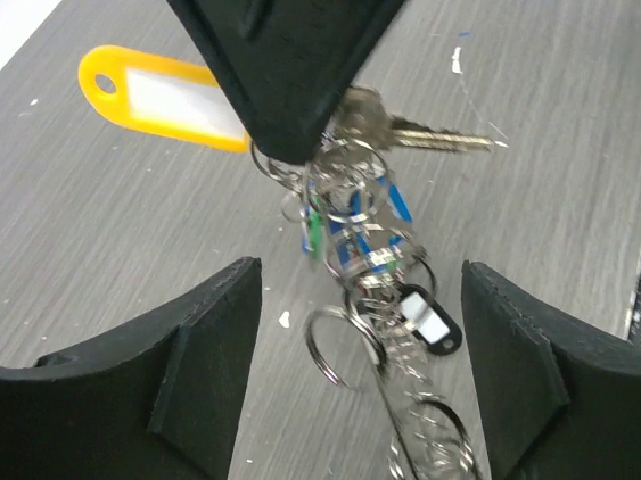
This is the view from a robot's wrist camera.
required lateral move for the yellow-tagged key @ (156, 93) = left
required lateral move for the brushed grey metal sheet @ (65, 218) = left
